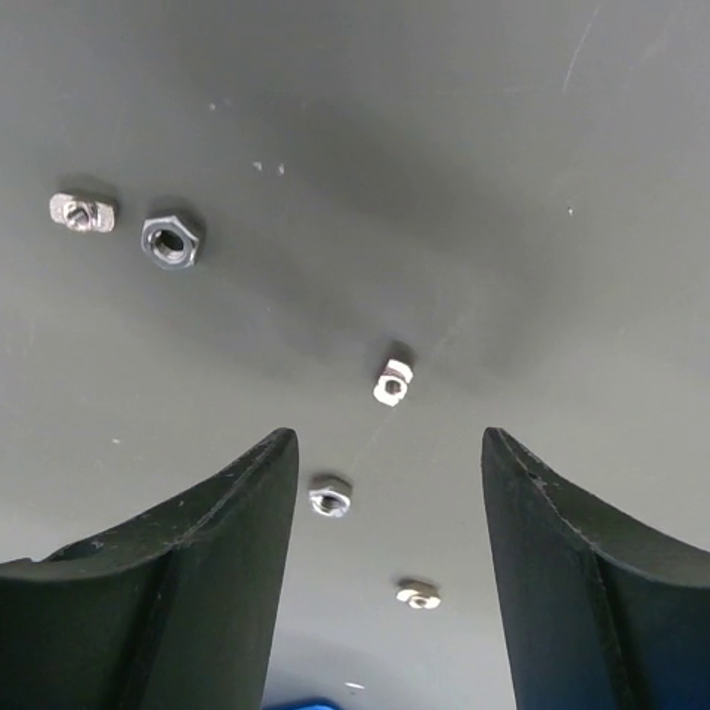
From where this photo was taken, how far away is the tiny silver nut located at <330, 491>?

about 7.4 in

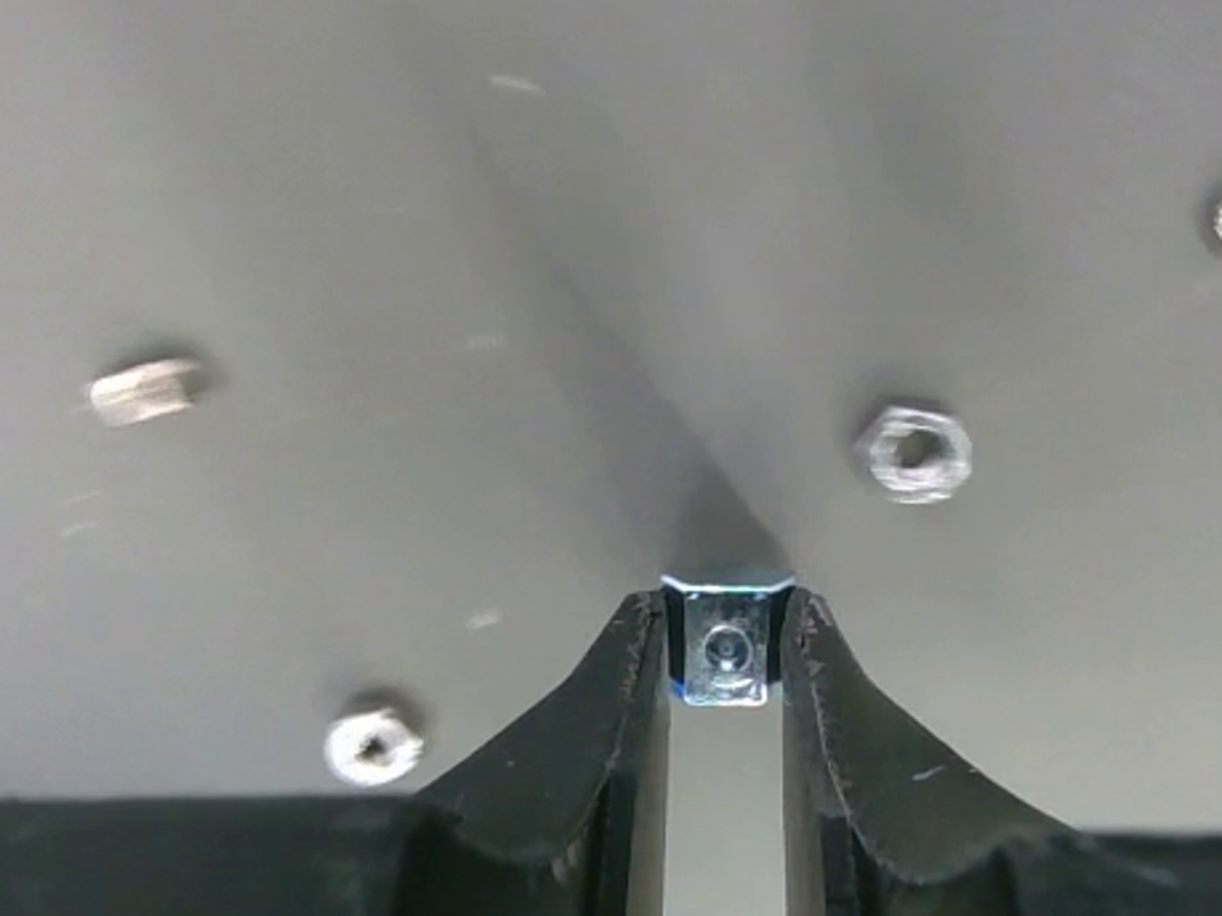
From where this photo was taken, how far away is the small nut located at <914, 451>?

about 5.8 in

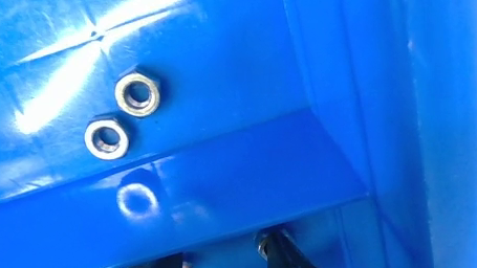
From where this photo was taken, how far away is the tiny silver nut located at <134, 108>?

about 5.0 in

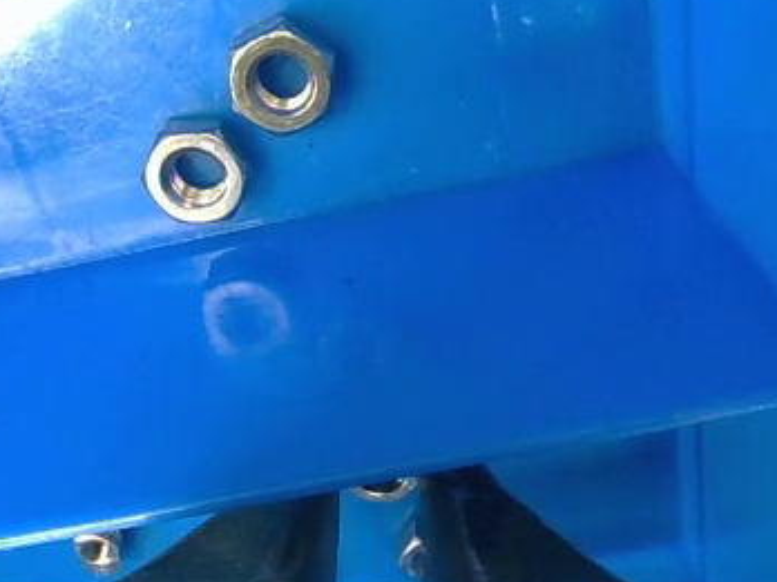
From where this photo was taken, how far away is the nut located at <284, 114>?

about 4.6 in

